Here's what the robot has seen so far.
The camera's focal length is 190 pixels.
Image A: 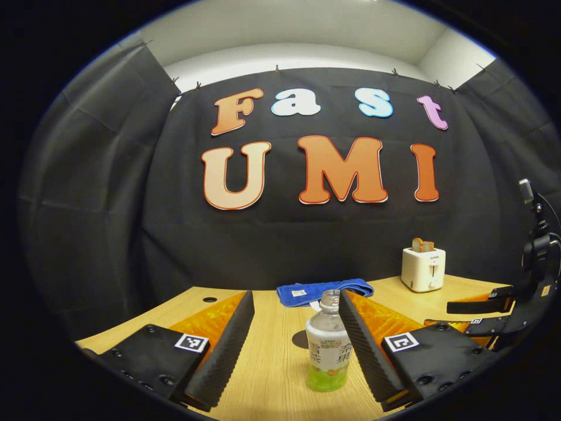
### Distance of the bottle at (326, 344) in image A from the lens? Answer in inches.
5.6 in.

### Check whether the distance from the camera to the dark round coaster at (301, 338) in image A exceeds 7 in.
Yes.

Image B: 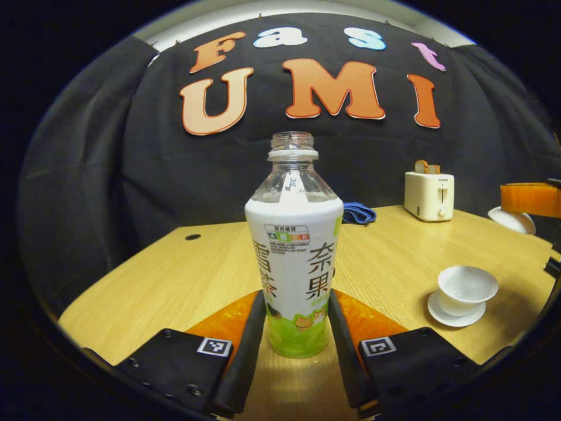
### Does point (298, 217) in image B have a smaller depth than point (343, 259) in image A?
Yes.

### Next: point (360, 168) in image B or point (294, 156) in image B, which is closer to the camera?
Point (294, 156) in image B.

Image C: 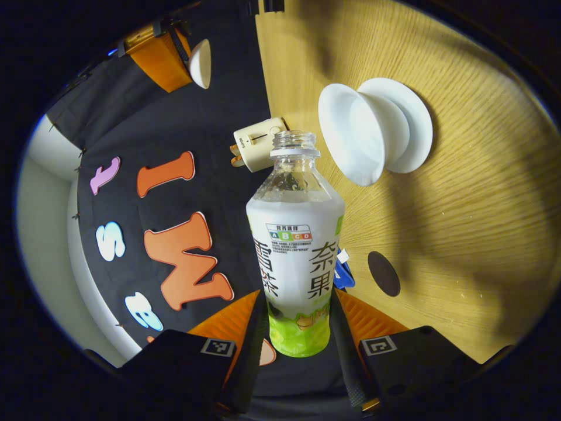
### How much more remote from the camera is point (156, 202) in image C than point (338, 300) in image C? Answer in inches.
19.5 in.

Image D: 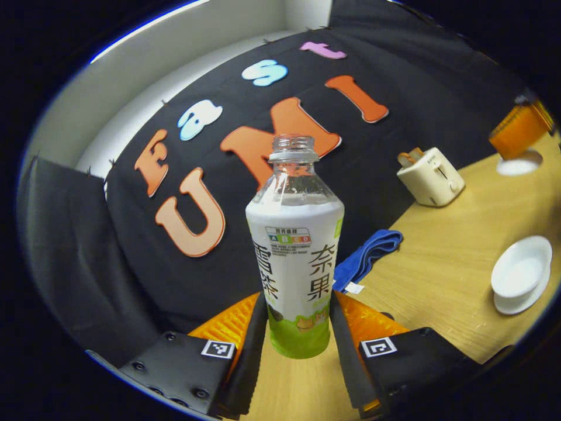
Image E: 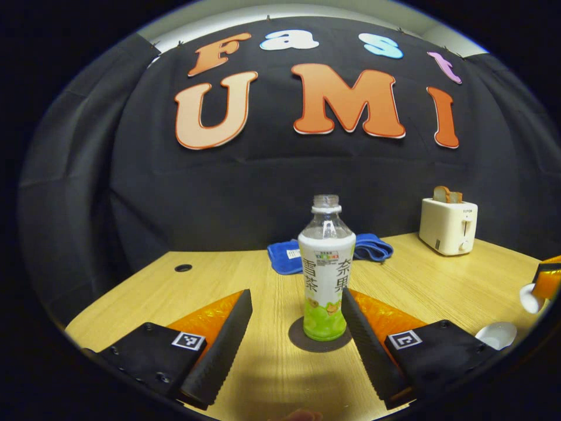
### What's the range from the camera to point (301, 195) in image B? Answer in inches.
3.6 in.

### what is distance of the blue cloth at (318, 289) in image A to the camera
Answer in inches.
23.5 in.

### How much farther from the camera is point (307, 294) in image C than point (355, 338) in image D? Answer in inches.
1.1 in.

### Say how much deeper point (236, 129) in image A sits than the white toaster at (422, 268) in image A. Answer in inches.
12.1 in.

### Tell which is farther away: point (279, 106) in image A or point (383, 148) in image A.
Point (279, 106) in image A.

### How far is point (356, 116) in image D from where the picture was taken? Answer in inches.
23.1 in.

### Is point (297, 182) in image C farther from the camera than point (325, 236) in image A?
No.

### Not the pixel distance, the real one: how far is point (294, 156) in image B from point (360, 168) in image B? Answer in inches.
22.7 in.

